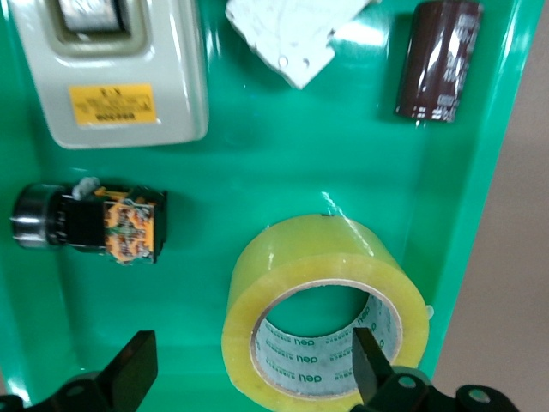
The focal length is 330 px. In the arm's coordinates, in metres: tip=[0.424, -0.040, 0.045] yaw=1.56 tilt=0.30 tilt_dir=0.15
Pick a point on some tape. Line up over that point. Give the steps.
Tape: at (288, 372)
Going straight down, the gripper lands at: (256, 329)
Offset right in the picture ≈ 0.018 m
Offset up in the picture ≈ -0.049 m
Picture right, in the arm's axes = (cos(yaw), sin(yaw)) = (cos(1.56), sin(1.56)) = (0.011, 1.000)
Picture up, in the arm's axes = (-sin(yaw), cos(yaw)) = (-1.000, 0.011)
Move = offset right * picture right + offset up * picture up = 0.018 * (0.011, 1.000) + (-0.049) * (-1.000, 0.011) = (0.049, 0.017) m
New position = tip + move = (0.424, -0.040) + (0.049, 0.017) = (0.473, -0.023) m
Length of the move = sqrt(0.049^2 + 0.017^2) = 0.052 m
Lined up already (within 0.02 m)? 0.052 >= 0.02, so no
